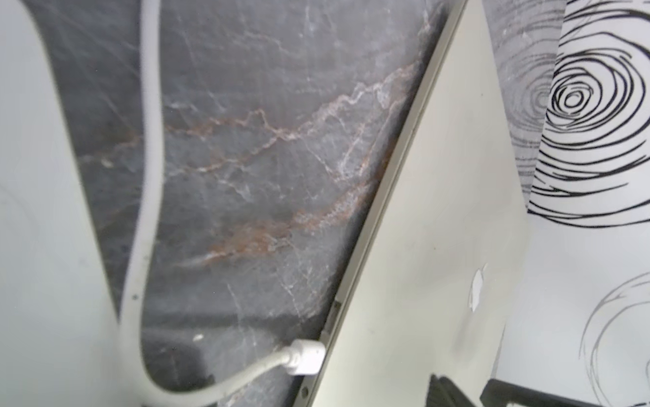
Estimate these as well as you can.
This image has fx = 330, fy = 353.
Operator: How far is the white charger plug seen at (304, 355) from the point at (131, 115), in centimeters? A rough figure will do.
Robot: 9 cm
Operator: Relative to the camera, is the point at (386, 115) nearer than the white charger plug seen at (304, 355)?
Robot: no
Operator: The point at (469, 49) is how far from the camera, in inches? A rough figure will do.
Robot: 7 in
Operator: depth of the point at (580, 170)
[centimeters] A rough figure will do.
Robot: 43 cm
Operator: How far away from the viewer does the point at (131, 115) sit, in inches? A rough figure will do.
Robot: 3 in
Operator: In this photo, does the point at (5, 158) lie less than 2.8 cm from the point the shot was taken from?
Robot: no
